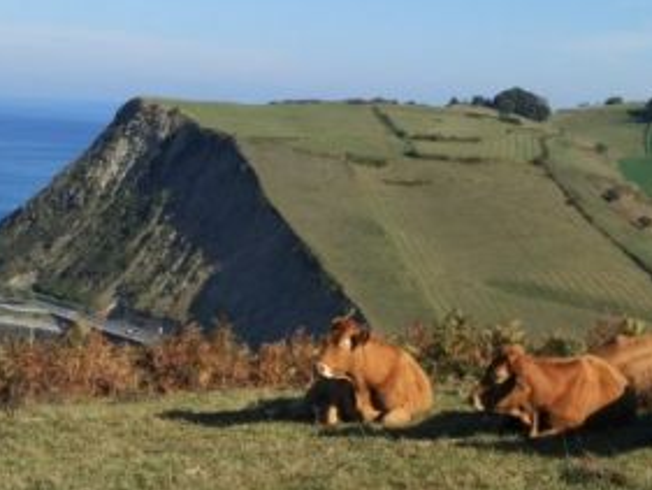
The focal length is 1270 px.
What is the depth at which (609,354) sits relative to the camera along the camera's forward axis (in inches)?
570

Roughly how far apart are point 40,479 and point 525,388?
16.5 feet

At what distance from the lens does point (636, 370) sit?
14125 millimetres

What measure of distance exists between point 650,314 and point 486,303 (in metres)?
9.68

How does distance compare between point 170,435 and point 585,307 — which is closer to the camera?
point 170,435

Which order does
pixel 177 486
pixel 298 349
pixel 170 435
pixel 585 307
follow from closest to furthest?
pixel 177 486 → pixel 170 435 → pixel 298 349 → pixel 585 307

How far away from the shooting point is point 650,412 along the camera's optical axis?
45.7 ft

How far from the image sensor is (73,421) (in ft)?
52.1

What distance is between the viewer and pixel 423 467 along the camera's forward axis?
12143 millimetres

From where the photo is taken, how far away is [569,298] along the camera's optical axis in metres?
77.7

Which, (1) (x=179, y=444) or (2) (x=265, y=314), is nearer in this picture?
(1) (x=179, y=444)

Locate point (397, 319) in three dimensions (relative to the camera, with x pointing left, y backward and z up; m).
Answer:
(-3.99, -70.22, -4.13)

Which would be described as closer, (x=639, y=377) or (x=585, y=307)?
(x=639, y=377)

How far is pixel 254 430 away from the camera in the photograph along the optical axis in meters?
14.8

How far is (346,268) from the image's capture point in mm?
79151

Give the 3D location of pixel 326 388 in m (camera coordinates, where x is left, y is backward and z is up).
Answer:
(0.00, -15.33, -1.74)

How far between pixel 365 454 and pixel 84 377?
6.86 meters

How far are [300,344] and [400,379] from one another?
5.83m

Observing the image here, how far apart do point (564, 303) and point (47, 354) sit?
60.3 metres

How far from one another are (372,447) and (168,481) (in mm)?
2278

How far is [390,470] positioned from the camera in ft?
40.0

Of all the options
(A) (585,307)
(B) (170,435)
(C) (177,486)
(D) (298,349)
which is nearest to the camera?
(C) (177,486)

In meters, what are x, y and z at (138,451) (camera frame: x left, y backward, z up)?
(2.04, -13.88, -2.25)
